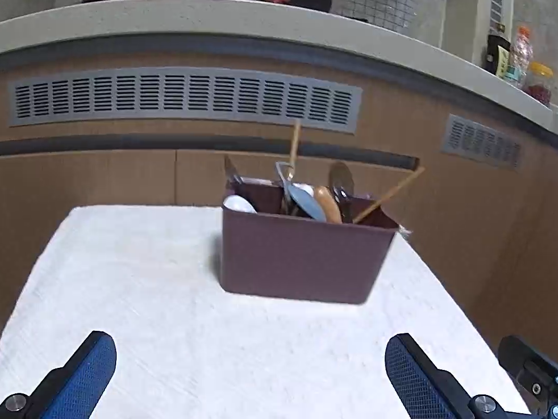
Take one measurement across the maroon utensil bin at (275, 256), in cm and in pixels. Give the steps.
True span ≈ 17.5 cm
Edges: (222, 235), (386, 253)
Span in pixels = √((386 - 222)² + (253 - 235)²) = 165 px
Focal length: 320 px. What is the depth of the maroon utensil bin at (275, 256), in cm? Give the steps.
Depth = focal length × true span / span in pixels = 320 × 17.5 / 165 = 33.9 cm
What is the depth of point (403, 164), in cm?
54.6
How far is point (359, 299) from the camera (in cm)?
35.8
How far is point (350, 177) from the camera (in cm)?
36.4
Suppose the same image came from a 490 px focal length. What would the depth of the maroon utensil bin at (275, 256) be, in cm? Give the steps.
Depth = focal length × true span / span in pixels = 490 × 17.5 / 165 = 52.0 cm
